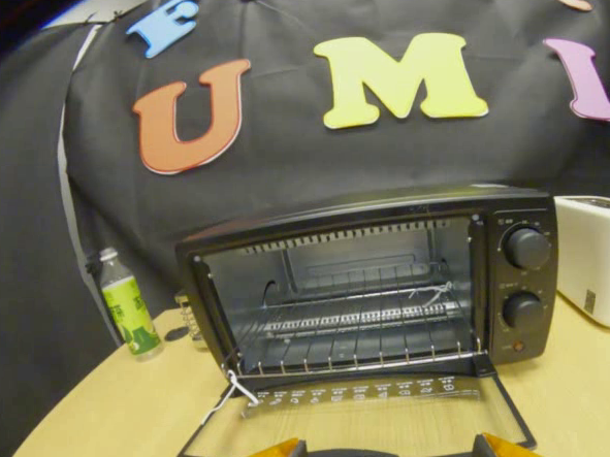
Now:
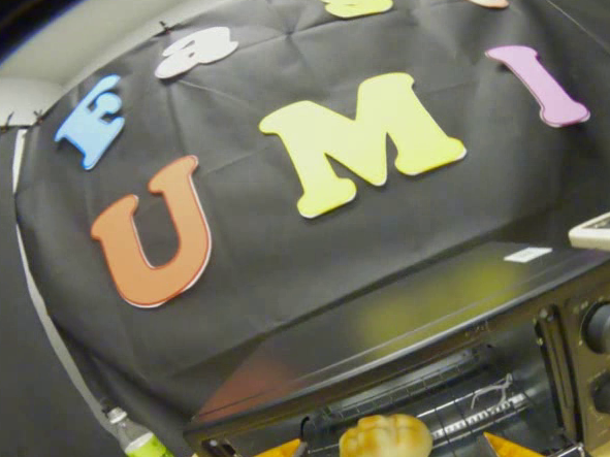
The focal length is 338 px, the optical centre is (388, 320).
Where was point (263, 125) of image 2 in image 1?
[317, 48]
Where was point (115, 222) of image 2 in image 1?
[158, 101]
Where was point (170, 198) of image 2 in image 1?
[215, 89]
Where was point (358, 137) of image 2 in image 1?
[397, 76]
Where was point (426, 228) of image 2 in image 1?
[428, 163]
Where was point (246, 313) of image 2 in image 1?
[247, 196]
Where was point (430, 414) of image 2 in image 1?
[375, 296]
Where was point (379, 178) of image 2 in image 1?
[402, 112]
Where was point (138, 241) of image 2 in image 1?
[174, 119]
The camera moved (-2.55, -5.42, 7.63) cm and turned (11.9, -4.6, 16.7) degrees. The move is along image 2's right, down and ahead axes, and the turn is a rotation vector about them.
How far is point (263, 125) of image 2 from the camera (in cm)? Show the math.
Same point in image 1: (317, 48)
Lens distortion: too large to triangulate
Depth: about 54.3 cm
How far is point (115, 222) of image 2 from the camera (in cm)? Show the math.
Same point in image 1: (158, 101)
Lens distortion: too large to triangulate
Depth: about 52.1 cm
